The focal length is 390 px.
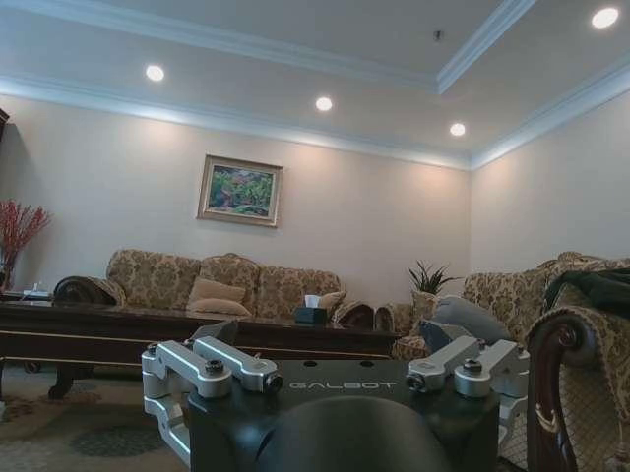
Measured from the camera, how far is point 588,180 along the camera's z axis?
2.94 metres

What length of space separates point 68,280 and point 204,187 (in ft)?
5.13

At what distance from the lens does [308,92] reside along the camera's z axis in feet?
11.39

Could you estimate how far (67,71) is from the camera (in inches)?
134.05

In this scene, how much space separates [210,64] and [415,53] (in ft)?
5.45

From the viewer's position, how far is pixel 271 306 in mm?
3360

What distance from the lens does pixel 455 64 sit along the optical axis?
121.09 inches

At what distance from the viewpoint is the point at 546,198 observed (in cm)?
333.4

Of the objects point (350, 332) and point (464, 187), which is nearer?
point (350, 332)

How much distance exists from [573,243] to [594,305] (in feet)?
6.59

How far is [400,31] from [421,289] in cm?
227.6

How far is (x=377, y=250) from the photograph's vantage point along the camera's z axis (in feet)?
13.20

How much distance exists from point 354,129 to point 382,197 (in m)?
0.78

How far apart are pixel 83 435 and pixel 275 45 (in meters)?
2.83

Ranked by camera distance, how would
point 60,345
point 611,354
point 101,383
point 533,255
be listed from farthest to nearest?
point 533,255, point 101,383, point 60,345, point 611,354

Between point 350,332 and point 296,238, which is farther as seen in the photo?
point 296,238

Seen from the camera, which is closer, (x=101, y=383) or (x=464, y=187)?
(x=101, y=383)

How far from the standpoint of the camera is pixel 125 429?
1.66 meters

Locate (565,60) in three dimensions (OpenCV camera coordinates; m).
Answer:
(1.878, -1.316, 2.804)

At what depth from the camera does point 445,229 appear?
4267 mm

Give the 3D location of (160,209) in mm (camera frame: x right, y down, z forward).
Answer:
(-1407, -275, 3630)

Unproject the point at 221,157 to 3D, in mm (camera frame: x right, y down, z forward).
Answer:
(-873, -806, 3819)

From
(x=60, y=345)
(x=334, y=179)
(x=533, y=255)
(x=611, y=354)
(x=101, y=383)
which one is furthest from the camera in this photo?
(x=334, y=179)
